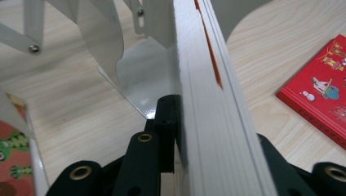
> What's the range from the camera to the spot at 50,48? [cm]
22.2 cm
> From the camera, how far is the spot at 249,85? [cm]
21.4 cm
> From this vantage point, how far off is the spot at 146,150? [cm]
6.6 cm
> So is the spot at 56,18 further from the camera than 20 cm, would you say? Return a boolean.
true
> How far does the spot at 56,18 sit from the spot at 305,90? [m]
0.344 m
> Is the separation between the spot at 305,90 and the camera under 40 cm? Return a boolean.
true
